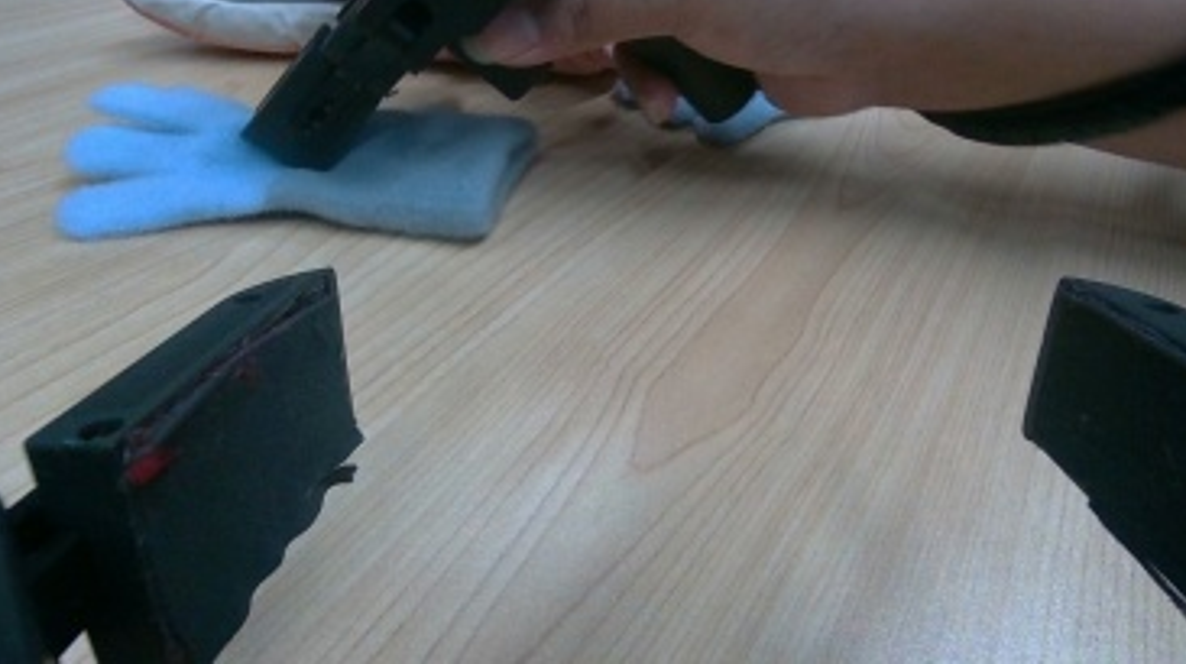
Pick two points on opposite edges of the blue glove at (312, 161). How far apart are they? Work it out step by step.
True size ≈ 14.0 cm
Opposite edges: (69, 161), (529, 161)
Apparent size = 529 - 69 = 460 px
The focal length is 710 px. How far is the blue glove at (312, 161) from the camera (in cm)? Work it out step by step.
Distance from the camera = focal length · true size / apparent size = 710 · 14.0 / 460 = 21.6 cm
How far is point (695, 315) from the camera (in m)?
0.191
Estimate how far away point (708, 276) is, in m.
0.204
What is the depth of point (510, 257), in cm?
20.4
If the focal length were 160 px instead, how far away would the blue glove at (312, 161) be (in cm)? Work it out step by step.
Distance from the camera = focal length · true size / apparent size = 160 · 14.0 / 460 = 4.9 cm
